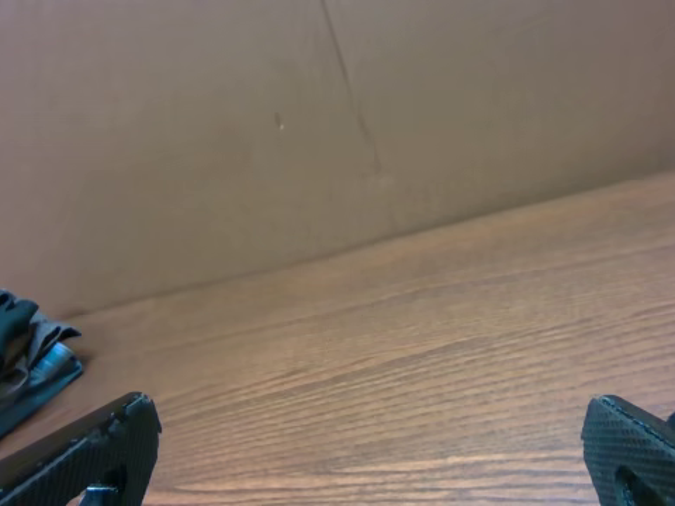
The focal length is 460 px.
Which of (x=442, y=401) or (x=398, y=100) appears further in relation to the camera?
(x=398, y=100)

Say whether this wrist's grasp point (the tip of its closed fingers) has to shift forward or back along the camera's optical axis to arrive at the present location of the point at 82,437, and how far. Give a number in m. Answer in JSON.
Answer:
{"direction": "back", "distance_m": 0.020}

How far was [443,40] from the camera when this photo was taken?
505 millimetres

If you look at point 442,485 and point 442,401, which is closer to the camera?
point 442,485

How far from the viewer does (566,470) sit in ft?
0.850

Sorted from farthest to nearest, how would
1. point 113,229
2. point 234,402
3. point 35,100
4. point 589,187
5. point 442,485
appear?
point 113,229 > point 35,100 > point 589,187 > point 234,402 > point 442,485

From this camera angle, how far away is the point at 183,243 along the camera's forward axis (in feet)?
2.348

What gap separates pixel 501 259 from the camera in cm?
49.0

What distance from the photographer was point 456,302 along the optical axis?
1.481 ft

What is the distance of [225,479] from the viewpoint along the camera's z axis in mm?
358

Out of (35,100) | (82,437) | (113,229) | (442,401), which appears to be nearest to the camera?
(82,437)

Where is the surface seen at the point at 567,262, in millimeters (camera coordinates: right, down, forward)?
(231, 9, 441)

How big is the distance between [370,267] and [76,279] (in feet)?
1.736

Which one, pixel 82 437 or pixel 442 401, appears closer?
pixel 82 437

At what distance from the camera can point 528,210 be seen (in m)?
0.575

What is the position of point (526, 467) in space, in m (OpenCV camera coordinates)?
(0.116, 0.131, 0.270)

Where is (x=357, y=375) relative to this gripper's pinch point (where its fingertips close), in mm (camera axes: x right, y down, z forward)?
(12, 76, 314)

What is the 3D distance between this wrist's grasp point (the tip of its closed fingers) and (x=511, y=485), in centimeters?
22.2

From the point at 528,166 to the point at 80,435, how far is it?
58.6cm

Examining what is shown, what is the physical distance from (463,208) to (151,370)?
0.445 m

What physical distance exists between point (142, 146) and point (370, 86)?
1.056 feet

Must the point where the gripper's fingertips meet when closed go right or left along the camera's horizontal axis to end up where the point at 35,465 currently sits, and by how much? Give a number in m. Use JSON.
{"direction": "left", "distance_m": 0.048}

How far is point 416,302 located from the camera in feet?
1.569

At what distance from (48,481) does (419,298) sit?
1.424 feet

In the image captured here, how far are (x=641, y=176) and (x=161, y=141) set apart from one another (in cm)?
62.5

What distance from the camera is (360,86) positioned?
544 millimetres

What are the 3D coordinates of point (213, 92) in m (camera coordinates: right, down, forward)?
(-0.153, -0.201, 0.577)
